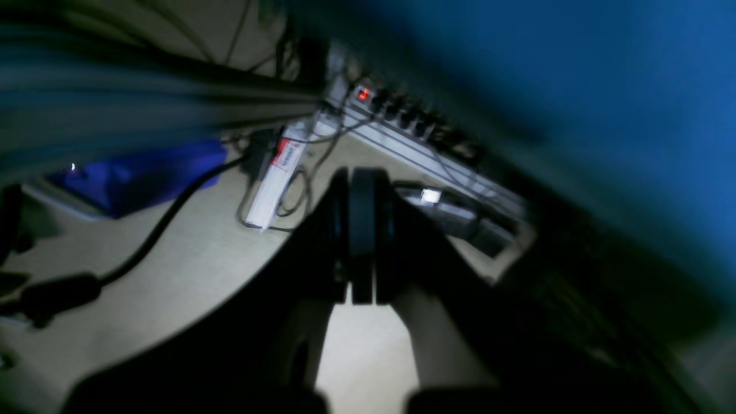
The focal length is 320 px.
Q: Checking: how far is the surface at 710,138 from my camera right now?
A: 10.5 centimeters
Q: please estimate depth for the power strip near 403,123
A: 64.9 centimeters
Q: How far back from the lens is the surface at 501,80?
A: 11.8 centimeters
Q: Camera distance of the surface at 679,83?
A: 9.9 centimeters
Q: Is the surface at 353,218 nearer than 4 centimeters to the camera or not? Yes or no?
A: no
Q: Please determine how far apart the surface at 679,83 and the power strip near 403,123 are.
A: 56.8 centimeters
